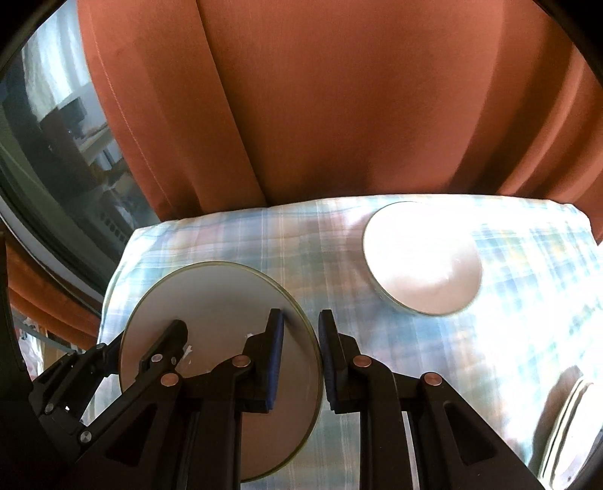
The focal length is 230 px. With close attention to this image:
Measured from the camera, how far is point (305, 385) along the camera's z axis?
10.0 cm

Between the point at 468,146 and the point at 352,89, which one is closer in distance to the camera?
the point at 352,89

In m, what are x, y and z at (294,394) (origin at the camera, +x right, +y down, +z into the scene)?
(-0.003, 0.067, 0.101)

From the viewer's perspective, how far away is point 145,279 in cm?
27.6

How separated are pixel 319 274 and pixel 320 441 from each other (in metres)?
0.181

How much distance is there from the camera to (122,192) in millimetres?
1371

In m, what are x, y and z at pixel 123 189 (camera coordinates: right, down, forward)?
(-1.387, -0.543, 1.379)

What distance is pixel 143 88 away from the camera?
154mm

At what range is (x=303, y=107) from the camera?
0.680ft

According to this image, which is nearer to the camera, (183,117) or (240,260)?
(183,117)

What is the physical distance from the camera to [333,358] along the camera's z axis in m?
0.078

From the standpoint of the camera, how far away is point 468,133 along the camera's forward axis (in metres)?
0.228

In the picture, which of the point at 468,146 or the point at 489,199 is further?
the point at 489,199

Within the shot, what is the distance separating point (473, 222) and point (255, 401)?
382 millimetres

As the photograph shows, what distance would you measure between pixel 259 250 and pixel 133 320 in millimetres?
185

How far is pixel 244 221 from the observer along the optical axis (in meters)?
0.309

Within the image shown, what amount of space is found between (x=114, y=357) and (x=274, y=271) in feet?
0.642

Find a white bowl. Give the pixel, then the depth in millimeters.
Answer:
(422,256), 238 millimeters
